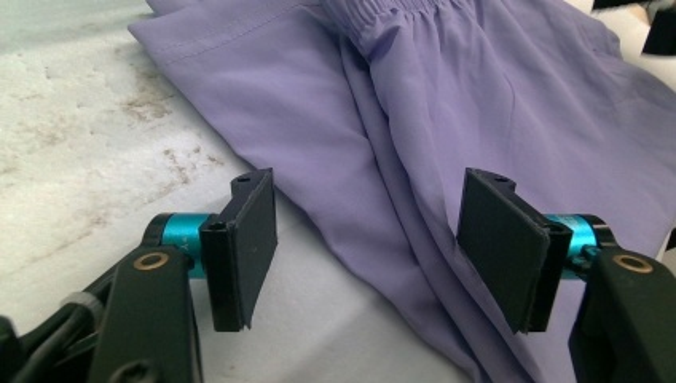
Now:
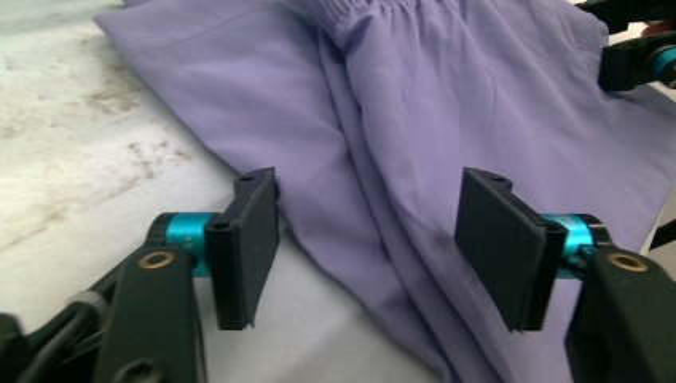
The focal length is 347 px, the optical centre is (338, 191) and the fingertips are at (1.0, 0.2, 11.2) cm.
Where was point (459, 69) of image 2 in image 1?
[478, 76]
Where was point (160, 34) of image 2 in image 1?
[190, 42]
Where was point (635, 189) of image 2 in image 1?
[650, 192]
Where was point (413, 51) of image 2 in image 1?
[434, 59]
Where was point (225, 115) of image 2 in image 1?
[254, 122]
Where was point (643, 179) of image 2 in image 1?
[659, 183]
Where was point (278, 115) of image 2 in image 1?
[306, 122]
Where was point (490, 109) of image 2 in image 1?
[509, 115]
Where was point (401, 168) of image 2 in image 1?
[430, 176]
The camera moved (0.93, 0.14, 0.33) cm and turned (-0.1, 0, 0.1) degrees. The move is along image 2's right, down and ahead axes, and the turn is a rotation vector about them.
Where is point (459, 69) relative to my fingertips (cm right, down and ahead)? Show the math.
In image 1: (478, 76)
Lens distortion: small
Corrected for the turn = (478, 76) rotated by (0.1, 0, -0.1) degrees = (478, 75)
Parallax in x = 478 − 459 = 19 px
Pixels from centre = 478 − 338 = 140 px
Depth = (focal length × move right − pixels from centre × move ahead) ÷ parallax = (347 × 0.93 − 140 × 0.33) ÷ 19 = (322.71 − 46.2) ÷ 19 = 276.51 ÷ 19 = 14.6 cm
Right of the camera = (x − centre x) × depth ÷ focal length = (459 − 338) × 14.6 ÷ 347 = 5.1 cm
Down from the camera = (y − centre y) × depth ÷ focal length = (69 − 191) × 14.6 ÷ 347 = -5.1 cm
From the fingertips = (right, down, depth) − fingertips = (5.1, -5.1, 14.6) − (1.0, 0.2, 11.2) = (4.1, -5.3, 3.4) cm
If I closed now, would that point be between the fingertips? no
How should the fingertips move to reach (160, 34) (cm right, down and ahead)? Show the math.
In image 1: (190, 42)
Lens distortion: small
Corrected for the turn = (190, 42) rotated by (0.1, 0, -0.1) degrees = (190, 42)
Parallax in x = 190 − 160 = 30 px
Pixels from centre = 190 − 338 = -148 px
Depth = (focal length × move right − pixels from centre × move ahead) ÷ parallax = (347 × 0.93 − (-148) × 0.33) ÷ 30 = (322.71 − (-48.84)) ÷ 30 = 371.55 ÷ 30 = 12.4 cm
Right of the camera = (x − centre x) × depth ÷ focal length = (160 − 338) × 12.4 ÷ 347 = -6.4 cm
Down from the camera = (y − centre y) × depth ÷ focal length = (34 − 191) × 12.4 ÷ 347 = -5.6 cm
From the fingertips = (right, down, depth) − fingertips = (-6.4, -5.6, 12.4) − (1.0, 0.2, 11.2) = (-7.4, -5.8, 1.2) cm
If I closed now, would that point be between the fingertips? no
